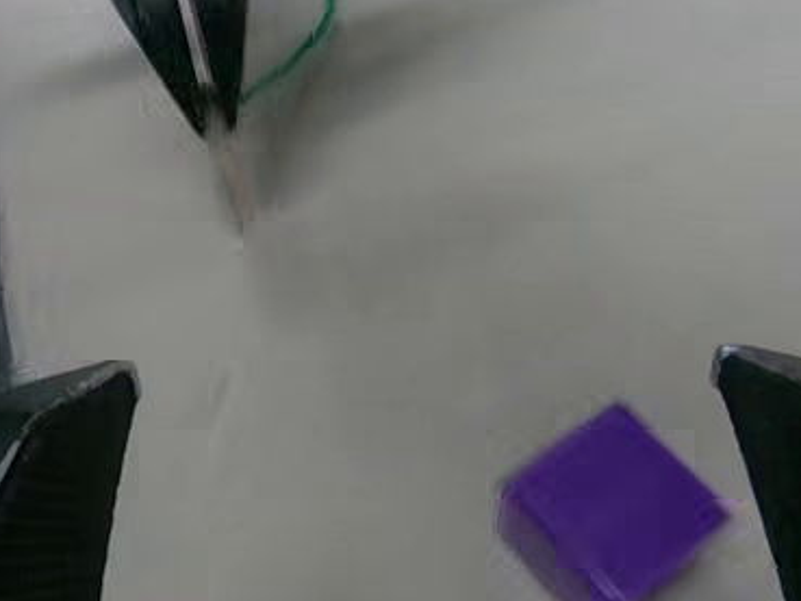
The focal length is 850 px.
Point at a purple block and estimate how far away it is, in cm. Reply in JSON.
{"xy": [604, 515], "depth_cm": 14.6}
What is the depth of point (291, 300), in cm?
21.9
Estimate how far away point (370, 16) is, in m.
0.28
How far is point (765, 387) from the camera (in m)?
0.09
